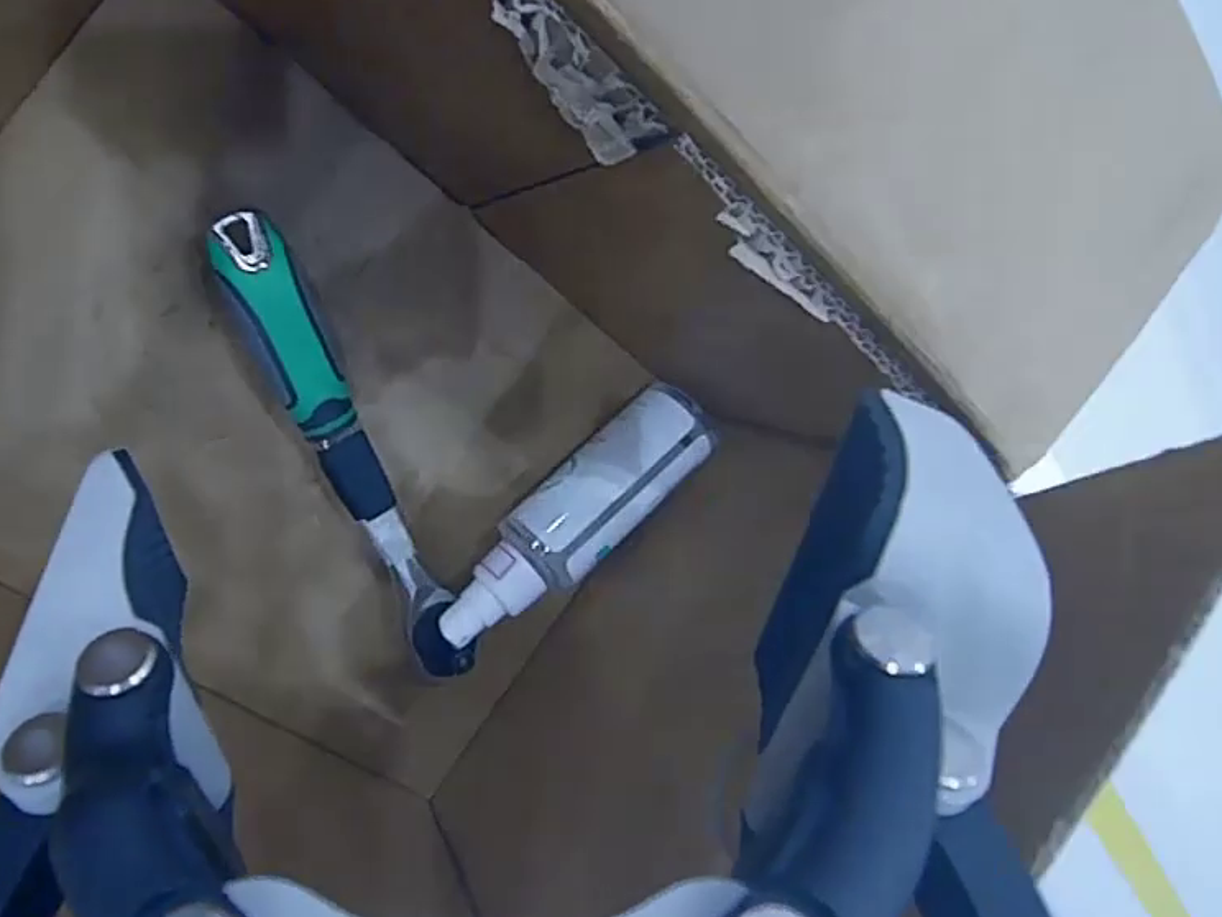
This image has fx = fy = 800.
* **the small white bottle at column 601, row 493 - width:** 38 mm
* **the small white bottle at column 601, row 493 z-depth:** 327 mm
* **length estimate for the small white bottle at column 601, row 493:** 141 mm
